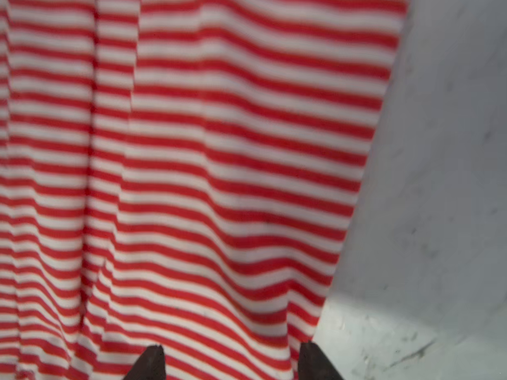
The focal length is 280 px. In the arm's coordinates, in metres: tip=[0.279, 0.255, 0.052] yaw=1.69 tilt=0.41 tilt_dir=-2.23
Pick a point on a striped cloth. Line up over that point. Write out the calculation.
Striped cloth: at (160, 98)
Going straight down, the gripper lands at: (240, 323)
Offset right in the picture ≈ -0.033 m
Offset up in the picture ≈ 0.084 m
Picture right, in the arm's axes = (cos(yaw), sin(yaw)) = (cos(1.69), sin(1.69)) = (-0.119, 0.993)
Picture up, in the arm's axes = (-sin(yaw), cos(yaw)) = (-0.993, -0.119)
Move = offset right * picture right + offset up * picture up = -0.033 * (-0.119, 0.993) + 0.084 * (-0.993, -0.119) = (-0.079, -0.043) m
Target = tip + move = (0.279, 0.255) + (-0.079, -0.043) = (0.200, 0.212) m
Distance to move = sqrt((-0.079)^2 + (-0.043)^2) = 0.090 m
Lined up already (within 0.02 m)? 0.090 >= 0.02, so no
